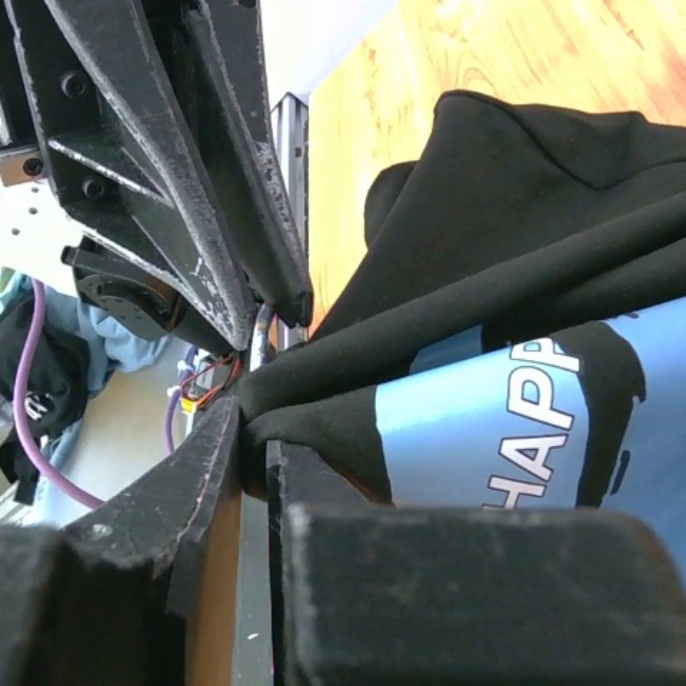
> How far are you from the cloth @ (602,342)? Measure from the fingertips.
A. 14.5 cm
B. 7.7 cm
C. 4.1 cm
B
